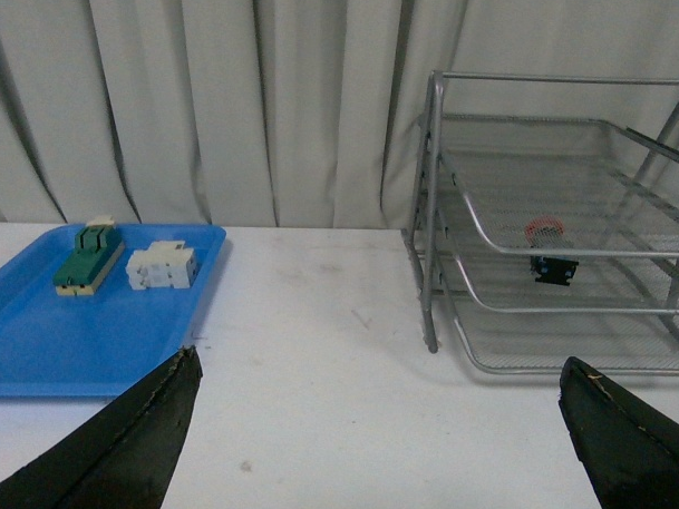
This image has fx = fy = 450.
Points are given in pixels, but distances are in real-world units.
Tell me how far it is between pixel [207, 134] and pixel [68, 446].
61.0 cm
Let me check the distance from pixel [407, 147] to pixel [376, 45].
14.9 cm
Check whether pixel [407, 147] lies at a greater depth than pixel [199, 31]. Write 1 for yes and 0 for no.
1
